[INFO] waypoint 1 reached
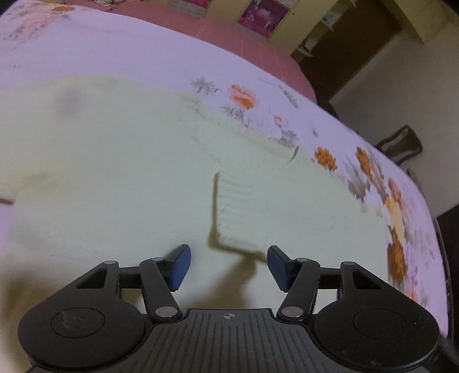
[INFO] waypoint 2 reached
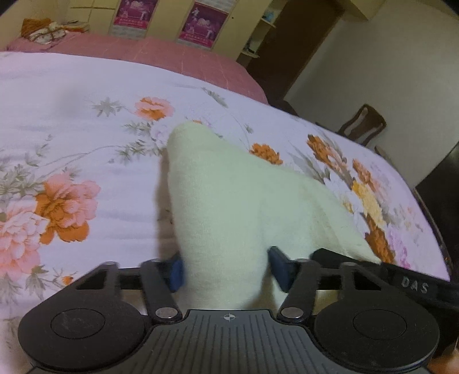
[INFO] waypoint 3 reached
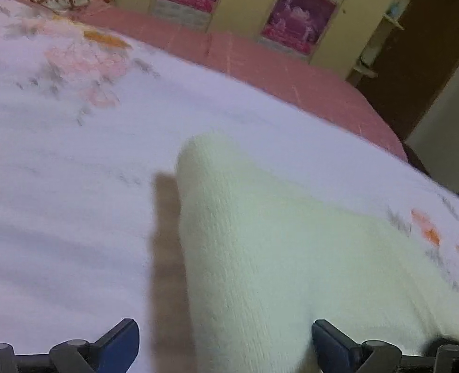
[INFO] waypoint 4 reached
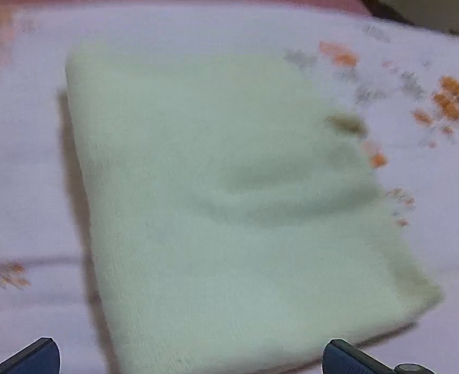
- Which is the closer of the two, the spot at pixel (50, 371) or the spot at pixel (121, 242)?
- The spot at pixel (50, 371) is in front.
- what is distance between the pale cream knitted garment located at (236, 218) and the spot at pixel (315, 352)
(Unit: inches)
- approx 3.1 inches
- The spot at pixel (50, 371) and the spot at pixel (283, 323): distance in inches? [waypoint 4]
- Best guess: 4.2 inches.
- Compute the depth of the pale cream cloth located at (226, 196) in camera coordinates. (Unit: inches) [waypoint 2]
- The pale cream cloth located at (226, 196) sits about 5.4 inches away.
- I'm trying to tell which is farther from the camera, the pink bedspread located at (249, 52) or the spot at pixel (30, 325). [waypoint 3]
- The pink bedspread located at (249, 52) is deeper.
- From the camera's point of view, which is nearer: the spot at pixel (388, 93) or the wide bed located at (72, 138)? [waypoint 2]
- Looks like the wide bed located at (72, 138).
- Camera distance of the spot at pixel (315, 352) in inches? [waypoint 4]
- Depth: 6.9 inches.
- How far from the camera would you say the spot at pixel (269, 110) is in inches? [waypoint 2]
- It's 16.9 inches away.
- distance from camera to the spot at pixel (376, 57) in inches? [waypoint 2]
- I'd say 69.3 inches.
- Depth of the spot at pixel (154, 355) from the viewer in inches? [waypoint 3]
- Roughly 5.3 inches.
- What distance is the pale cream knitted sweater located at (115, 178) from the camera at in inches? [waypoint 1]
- Its depth is about 5.5 inches.
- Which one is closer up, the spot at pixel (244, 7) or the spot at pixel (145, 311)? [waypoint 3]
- The spot at pixel (145, 311), by the look of it.
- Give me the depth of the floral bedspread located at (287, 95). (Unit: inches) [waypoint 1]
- It's 15.0 inches away.
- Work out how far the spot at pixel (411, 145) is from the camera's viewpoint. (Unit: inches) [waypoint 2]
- It's 59.7 inches away.
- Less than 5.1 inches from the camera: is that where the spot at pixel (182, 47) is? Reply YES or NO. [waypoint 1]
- NO
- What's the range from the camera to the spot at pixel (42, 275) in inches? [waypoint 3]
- 5.4 inches, roughly.
